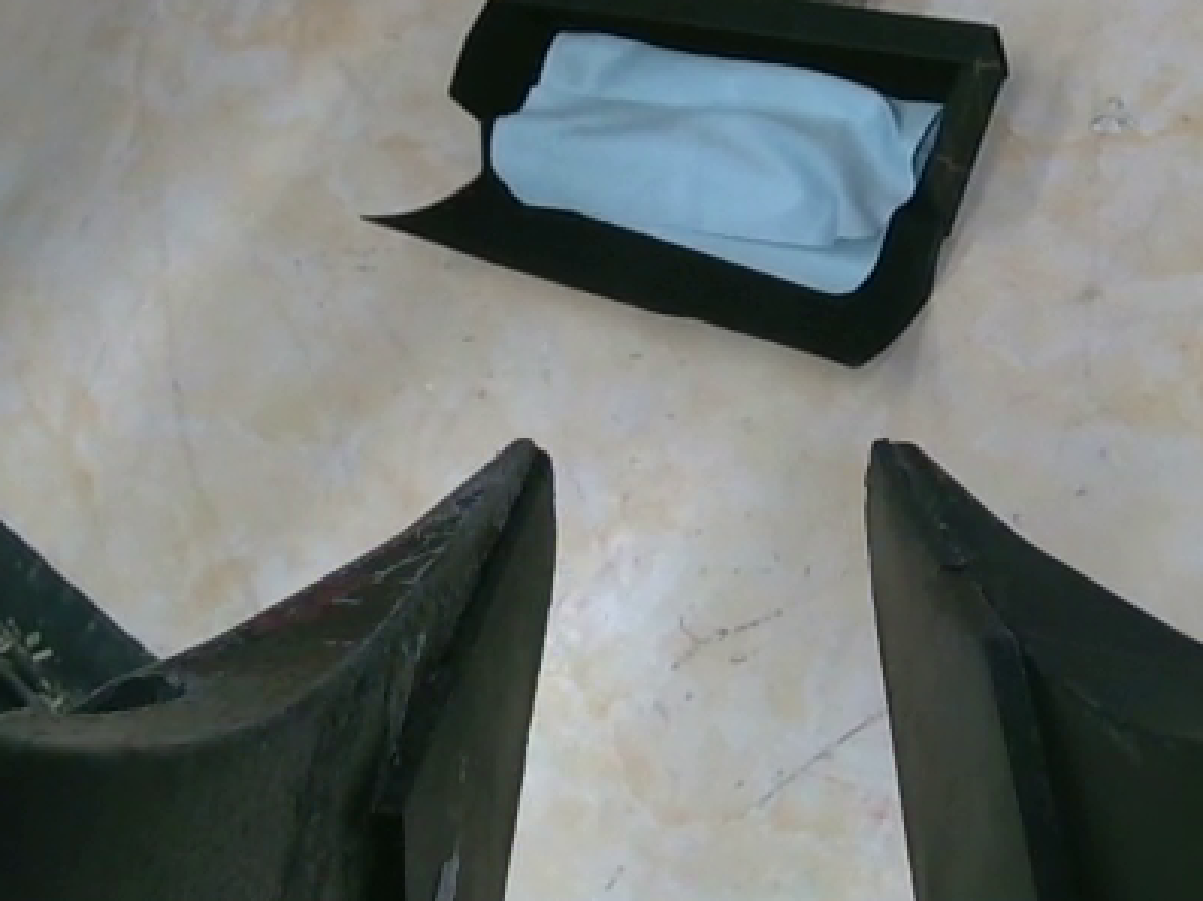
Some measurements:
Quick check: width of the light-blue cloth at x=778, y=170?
0.059m.

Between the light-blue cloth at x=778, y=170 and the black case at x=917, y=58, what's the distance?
0.050m.

